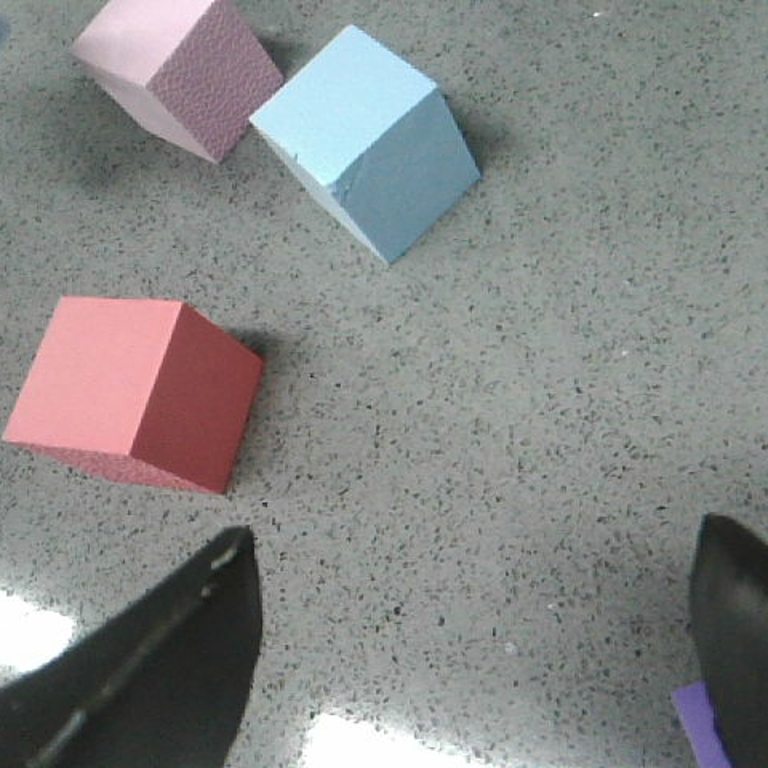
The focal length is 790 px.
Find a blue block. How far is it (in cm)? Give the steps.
Location: (360, 124)
Opposite edges: (303, 67), (442, 211)
Size in the image = √((442 - 303)² + (211 - 67)²) = 200 px
True size ≈ 8.2 cm
Distance from the camera = focal length × true size / size in the image = 790 × 8.2 / 200 = 32.4 cm
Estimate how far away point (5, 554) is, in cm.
35.4
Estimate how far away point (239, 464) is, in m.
0.337
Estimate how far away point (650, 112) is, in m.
0.348
